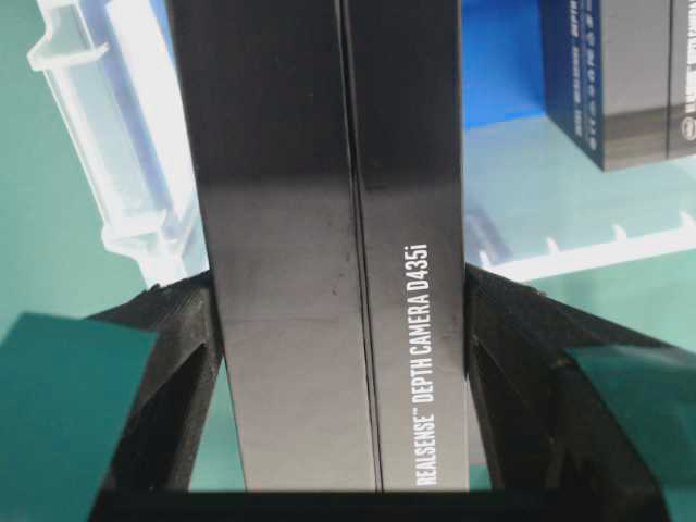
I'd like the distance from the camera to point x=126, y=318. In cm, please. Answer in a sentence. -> It's 12 cm away.
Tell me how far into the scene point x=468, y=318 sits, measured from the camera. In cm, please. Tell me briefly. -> Close to 16 cm.
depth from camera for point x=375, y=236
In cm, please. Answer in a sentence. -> Its depth is about 15 cm.
